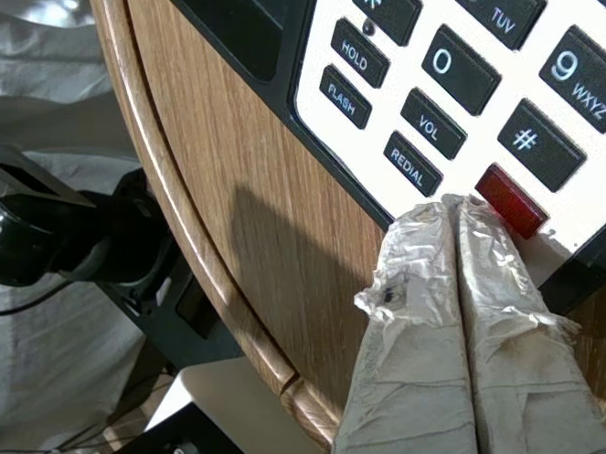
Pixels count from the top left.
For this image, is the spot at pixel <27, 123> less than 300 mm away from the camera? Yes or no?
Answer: No.
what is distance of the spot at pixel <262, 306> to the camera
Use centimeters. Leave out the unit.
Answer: 25.7
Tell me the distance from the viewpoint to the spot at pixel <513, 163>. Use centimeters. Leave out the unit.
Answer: 10.2
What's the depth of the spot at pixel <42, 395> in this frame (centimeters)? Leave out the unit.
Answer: 116.5
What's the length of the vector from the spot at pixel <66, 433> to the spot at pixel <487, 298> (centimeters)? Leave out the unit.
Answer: 152.2
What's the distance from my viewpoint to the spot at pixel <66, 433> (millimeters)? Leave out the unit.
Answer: 1425
